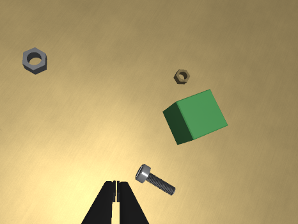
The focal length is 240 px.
Calculate the tool-frame translation, excluding approach, that aligns the gripper with the nut seen at (184,74).
Answer:
For a straight-on approach to the nut seen at (184,74), shift the end effector 6.7 centimeters right and 7.9 centimeters up.
Up or down, and how much, to bring the fingers in line with the block in the wrist camera picture?
Answer:
In the eye-in-hand camera, the up/down gap between the gripper's aim and the block is 4.6 centimeters up.
Teleop check — nudging the hand 4 centimeters forward, would it still be short of the bolt? Yes or no?
Answer:
No
How far left or right should I steer the arm to line up with the bolt?
Answer:
Laterally, the bolt lies away from the gripper tips by 3.1 centimeters right.
Sideways move to line up with the block, please.
Answer:
Centering the tool tip on the block calls for a sideways translation of 6.3 centimeters right.
From the fingertips, how far forward (along the gripper axis) is the block?
Answer:
Counting only the direction the gripper points, the block is ahead of the jaw tips by 2.5 centimeters.
What depth would a depth sensor at the camera report for the nut seen at (184,74)?
Answer:
Looking through the camera, the nut seen at (184,74) is about 23.5 centimeters away.
